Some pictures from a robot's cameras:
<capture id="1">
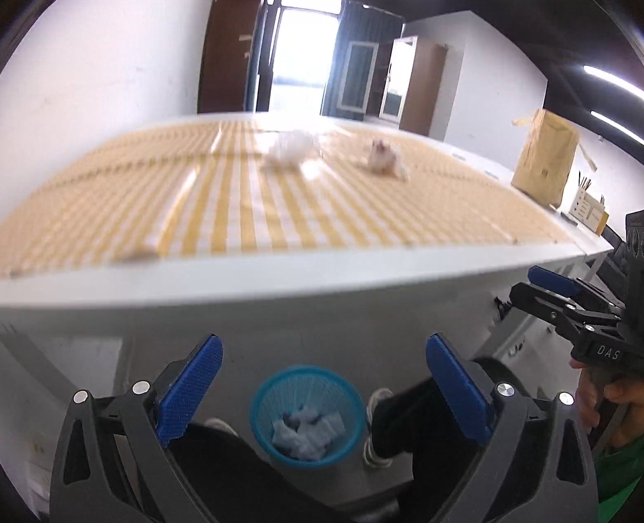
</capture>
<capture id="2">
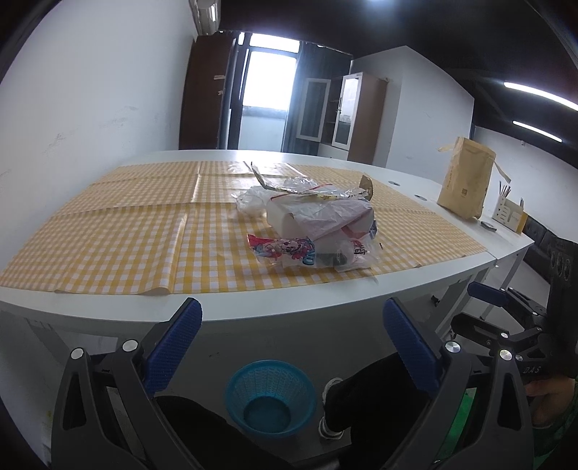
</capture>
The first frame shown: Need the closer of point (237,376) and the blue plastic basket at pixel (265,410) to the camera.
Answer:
Of the blue plastic basket at pixel (265,410) and point (237,376), the one nearer the lens is the blue plastic basket at pixel (265,410).
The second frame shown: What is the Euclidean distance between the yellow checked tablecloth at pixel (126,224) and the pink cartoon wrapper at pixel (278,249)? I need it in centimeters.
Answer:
The estimated distance from the pink cartoon wrapper at pixel (278,249) to the yellow checked tablecloth at pixel (126,224) is 29.7 cm.
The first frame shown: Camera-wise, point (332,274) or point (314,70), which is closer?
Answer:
Of point (332,274) and point (314,70), nearest the camera position is point (332,274).
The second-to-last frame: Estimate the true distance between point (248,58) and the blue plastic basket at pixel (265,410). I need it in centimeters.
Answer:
Between point (248,58) and the blue plastic basket at pixel (265,410), the distance is 258.4 cm.
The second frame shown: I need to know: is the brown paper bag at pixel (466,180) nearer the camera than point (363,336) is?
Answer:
yes
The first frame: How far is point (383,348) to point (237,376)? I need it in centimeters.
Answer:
Going straight from point (383,348) to point (237,376) covers 58.2 cm.
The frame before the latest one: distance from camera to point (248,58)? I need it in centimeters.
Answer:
In camera coordinates, point (248,58) has a depth of 169.5 cm.
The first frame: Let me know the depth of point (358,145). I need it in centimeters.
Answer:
The camera sees point (358,145) at a depth of 54.8 cm.
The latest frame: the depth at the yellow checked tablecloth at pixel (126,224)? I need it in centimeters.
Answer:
From where the picture was taken, the yellow checked tablecloth at pixel (126,224) is about 33.1 cm away.
